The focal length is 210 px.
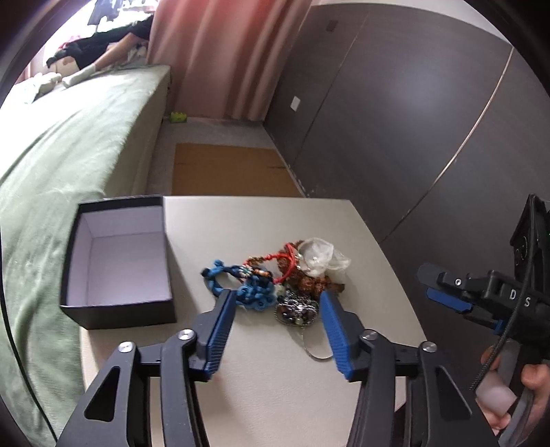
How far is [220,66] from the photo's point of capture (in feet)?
3.38

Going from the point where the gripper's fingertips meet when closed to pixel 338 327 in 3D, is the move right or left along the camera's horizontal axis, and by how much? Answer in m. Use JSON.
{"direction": "right", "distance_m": 0.027}

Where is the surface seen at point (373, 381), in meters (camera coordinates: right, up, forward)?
(0.030, -0.044, 0.050)

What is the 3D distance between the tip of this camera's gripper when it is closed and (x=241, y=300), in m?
0.09

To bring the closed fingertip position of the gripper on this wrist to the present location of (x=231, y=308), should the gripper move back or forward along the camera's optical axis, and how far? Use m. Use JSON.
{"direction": "back", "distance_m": 0.031}

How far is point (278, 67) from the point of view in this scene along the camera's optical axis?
3.859ft

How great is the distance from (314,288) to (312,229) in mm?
115

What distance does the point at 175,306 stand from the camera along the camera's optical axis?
187 mm

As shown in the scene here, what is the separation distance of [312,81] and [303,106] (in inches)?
6.75

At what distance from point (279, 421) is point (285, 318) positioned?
4.31 inches

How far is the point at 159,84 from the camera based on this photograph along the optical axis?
66.5cm

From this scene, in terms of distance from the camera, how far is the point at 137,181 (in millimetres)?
501

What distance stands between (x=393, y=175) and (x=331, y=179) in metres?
0.34

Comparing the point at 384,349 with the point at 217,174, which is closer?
the point at 384,349

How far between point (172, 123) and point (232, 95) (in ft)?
1.58

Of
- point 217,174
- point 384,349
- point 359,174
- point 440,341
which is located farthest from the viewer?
point 217,174

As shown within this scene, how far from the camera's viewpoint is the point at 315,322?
228mm

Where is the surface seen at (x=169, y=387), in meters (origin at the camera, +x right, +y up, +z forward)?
(-0.032, -0.044, 0.045)

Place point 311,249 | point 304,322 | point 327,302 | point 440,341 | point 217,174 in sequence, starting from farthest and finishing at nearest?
point 217,174 → point 440,341 → point 311,249 → point 304,322 → point 327,302

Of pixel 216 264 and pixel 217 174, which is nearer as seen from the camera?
pixel 216 264

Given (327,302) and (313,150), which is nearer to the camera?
(327,302)

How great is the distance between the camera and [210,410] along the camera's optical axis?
134 millimetres

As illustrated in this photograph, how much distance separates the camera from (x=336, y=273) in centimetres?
23.6

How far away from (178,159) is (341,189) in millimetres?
862

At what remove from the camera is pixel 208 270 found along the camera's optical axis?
0.706 feet

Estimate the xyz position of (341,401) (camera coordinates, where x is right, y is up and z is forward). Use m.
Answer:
(0.070, -0.175, 0.171)

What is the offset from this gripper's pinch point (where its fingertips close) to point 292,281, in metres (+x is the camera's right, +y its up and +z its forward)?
(0.017, -0.012, 0.099)
